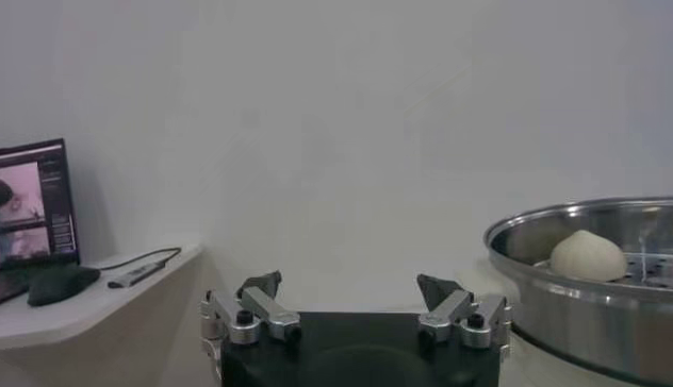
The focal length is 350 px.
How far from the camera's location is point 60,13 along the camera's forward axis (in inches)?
26.92

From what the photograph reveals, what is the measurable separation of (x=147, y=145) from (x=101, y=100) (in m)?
0.128

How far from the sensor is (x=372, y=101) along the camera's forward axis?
2.146 ft

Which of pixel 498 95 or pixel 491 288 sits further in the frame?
pixel 498 95

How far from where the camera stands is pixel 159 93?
2.258ft

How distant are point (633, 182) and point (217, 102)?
0.791 metres

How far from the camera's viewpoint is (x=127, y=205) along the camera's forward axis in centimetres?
72.6

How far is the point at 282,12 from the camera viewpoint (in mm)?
647

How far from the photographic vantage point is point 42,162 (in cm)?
68.5

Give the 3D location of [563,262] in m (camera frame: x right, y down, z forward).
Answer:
(0.278, 0.084, 0.425)

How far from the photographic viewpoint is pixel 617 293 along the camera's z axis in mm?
238

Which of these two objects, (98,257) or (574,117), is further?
(98,257)

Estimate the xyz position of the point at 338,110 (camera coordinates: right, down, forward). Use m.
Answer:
(0.003, -0.158, 0.662)

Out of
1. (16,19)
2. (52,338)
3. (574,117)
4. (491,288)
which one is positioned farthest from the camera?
(16,19)

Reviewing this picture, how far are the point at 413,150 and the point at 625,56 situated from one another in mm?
393

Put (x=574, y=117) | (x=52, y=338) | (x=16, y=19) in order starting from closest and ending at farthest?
1. (x=52, y=338)
2. (x=574, y=117)
3. (x=16, y=19)

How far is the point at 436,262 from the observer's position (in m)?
0.690

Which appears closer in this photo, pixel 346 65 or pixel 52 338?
pixel 52 338

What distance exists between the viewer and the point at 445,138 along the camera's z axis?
65.2 cm

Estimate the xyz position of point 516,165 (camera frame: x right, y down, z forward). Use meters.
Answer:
(0.335, -0.052, 0.647)

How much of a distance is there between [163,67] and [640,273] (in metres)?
0.820

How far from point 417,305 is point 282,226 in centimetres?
31.6

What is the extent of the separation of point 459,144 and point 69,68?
78.2 cm
